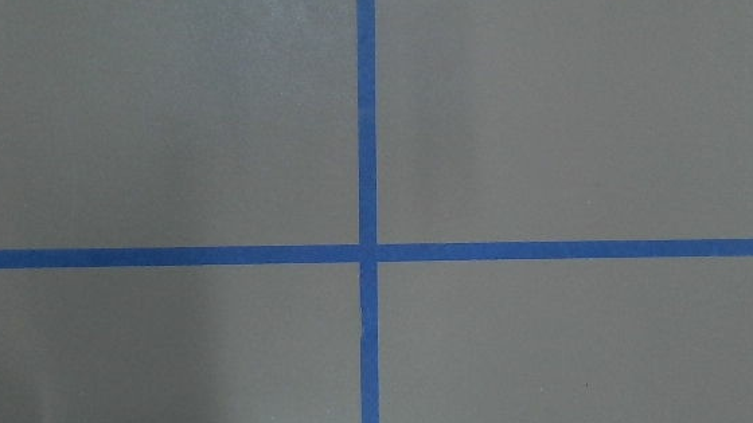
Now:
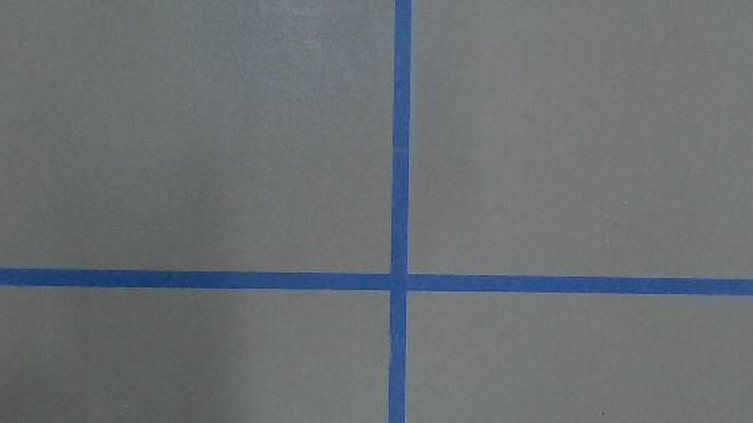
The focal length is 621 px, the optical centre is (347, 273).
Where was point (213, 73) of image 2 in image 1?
[161, 33]
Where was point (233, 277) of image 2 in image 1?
[191, 253]
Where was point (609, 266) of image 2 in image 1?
[591, 230]
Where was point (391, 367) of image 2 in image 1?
[363, 343]
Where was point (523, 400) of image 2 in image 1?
[503, 373]
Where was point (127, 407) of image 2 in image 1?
[83, 394]
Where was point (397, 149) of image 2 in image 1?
[363, 111]
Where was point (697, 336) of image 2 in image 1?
[683, 300]
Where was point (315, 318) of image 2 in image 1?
[281, 294]
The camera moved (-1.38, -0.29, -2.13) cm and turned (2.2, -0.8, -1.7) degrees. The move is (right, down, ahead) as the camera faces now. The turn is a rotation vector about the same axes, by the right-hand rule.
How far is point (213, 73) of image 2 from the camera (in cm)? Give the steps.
In image 1: (161, 33)
Lens distortion: small
With the camera's turn undone = (161, 33) rotated by (-2.2, 0.8, 1.7) degrees = (180, 56)
Disparity in x = 180 - 213 = -33 px
Pixels from centre = 180 - 347 = -167 px
Depth = (focal length · move right - pixels from centre · move ahead) / disparity = (621 · (-1.38) - (-167) · (-2.13)) / (-33) = (-856.98 - 355.71) / (-33) = -1212.69 / (-33) = 36.7 cm
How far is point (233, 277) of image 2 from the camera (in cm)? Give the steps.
In image 1: (191, 253)
Lens distortion: small
With the camera's turn undone = (191, 253) rotated by (-2.2, 0.8, 1.7) degrees = (201, 272)
Disparity in x = 201 - 233 = -32 px
Pixels from centre = 201 - 347 = -146 px
Depth = (focal length · move right - pixels from centre · move ahead) / disparity = (621 · (-1.38) - (-146) · (-2.13)) / (-32) = (-856.98 - 310.98) / (-32) = -1167.96 / (-32) = 36.5 cm
